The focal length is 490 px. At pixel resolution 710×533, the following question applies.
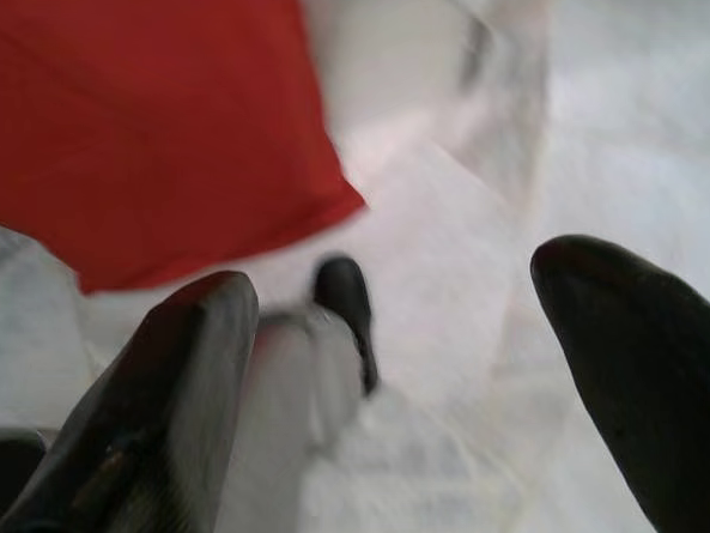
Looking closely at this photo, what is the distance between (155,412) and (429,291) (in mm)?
596

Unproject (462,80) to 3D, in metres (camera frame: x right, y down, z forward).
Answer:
(0.138, -0.240, 0.621)

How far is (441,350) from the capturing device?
64.4cm

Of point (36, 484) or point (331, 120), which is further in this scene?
point (331, 120)

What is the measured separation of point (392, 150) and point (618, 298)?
57.7 cm

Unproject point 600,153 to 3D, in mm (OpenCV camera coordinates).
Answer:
(317, -146, 628)

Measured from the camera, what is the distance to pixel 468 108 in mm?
624

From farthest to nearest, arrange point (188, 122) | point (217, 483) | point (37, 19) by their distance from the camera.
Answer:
1. point (188, 122)
2. point (37, 19)
3. point (217, 483)

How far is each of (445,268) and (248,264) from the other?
263mm

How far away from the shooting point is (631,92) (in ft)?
2.04

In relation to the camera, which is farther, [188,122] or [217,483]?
[188,122]

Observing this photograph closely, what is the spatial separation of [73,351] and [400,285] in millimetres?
468

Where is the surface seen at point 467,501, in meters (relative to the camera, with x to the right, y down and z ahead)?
(0.151, 0.315, 0.656)

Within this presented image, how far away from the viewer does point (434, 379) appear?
64.6cm

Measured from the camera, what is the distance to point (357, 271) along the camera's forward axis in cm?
63.6

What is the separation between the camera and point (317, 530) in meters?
0.66

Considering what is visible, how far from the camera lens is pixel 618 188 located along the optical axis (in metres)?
0.63

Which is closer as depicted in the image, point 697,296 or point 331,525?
point 697,296

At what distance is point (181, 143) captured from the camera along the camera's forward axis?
383 mm

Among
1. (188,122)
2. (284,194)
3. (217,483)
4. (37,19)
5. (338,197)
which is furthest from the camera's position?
(338,197)

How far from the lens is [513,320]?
0.64 metres

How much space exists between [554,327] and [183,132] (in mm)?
348

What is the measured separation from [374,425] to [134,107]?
1.599 feet
